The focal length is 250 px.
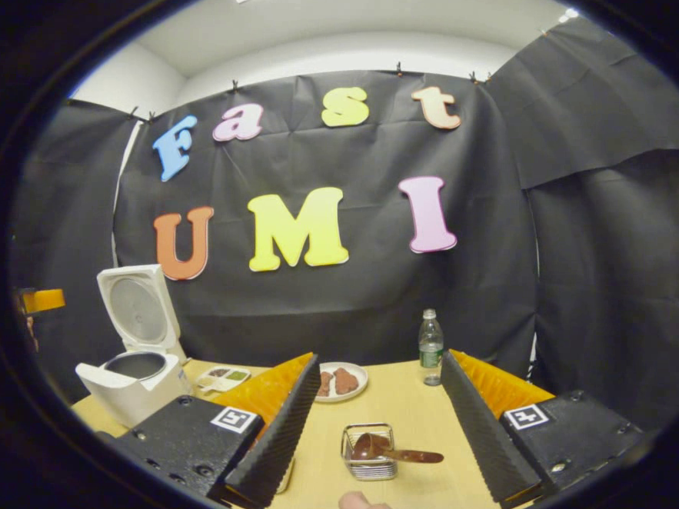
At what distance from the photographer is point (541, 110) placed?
553 mm

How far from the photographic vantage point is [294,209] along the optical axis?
34.87 inches

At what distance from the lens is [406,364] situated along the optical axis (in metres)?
0.675

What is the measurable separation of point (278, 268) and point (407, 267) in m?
0.453

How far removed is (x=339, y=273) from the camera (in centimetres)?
85.1

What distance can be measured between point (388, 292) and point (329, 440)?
22.85 inches

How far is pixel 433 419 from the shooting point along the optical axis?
1.231 feet

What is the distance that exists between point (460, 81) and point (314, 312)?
1439 millimetres

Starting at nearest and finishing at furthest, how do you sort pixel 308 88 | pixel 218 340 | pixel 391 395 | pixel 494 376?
pixel 494 376 → pixel 391 395 → pixel 218 340 → pixel 308 88

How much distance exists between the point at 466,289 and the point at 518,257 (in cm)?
27.0

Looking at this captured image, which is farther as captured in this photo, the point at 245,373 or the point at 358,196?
the point at 358,196

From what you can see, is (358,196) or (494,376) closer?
(494,376)

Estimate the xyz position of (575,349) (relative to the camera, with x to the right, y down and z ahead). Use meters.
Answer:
(0.838, 0.398, 0.511)

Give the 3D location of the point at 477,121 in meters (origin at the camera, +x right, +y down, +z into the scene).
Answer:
(0.583, -0.683, 0.815)

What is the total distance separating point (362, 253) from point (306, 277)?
218 mm

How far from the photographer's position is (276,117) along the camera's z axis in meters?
0.904

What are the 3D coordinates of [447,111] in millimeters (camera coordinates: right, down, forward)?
(458, -748, 857)

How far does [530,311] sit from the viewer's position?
2.503 ft

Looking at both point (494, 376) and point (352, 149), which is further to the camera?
point (352, 149)

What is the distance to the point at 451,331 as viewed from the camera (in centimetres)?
81.4

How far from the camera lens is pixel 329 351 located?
82.7 centimetres

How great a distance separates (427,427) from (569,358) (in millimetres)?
706

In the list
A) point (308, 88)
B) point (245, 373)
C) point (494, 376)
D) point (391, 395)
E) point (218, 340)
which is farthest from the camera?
point (308, 88)
